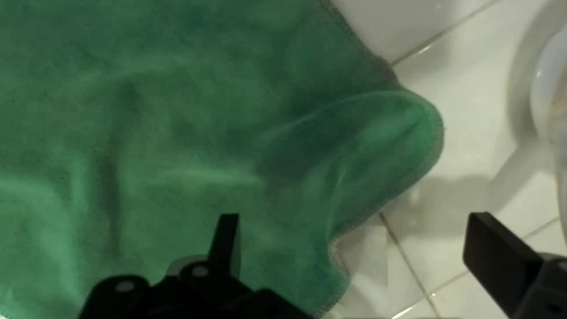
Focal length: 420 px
**Determine the distance from pixel <185, 83> to pixel <358, 126>.
A) 7.3 cm
B) 11.0 cm**
A) 7.3 cm

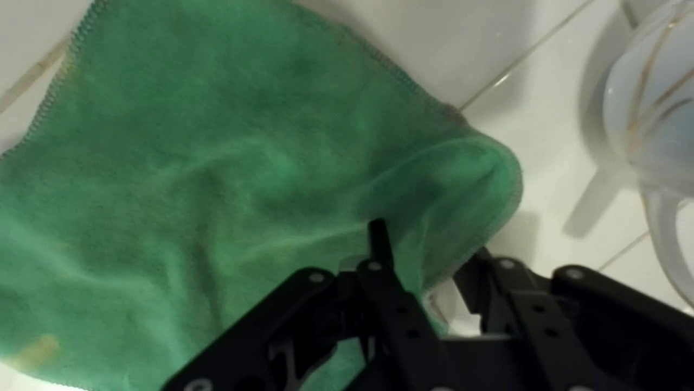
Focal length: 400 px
**Determine the distance from pixel <572, 147> to pixel <134, 259>.
A) 29.7 cm
B) 44.6 cm
C) 19.8 cm**
C) 19.8 cm

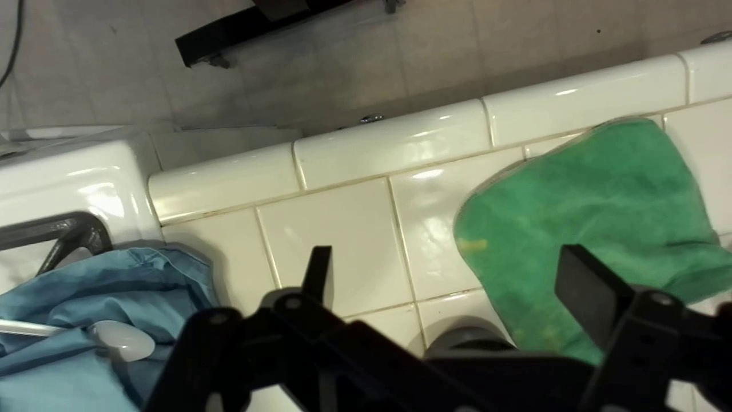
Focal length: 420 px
**Determine the distance from pixel <370, 143> to pixel <11, 190>.
A) 29.8 cm
B) 59.8 cm
C) 7.4 cm
D) 14.8 cm**
A) 29.8 cm

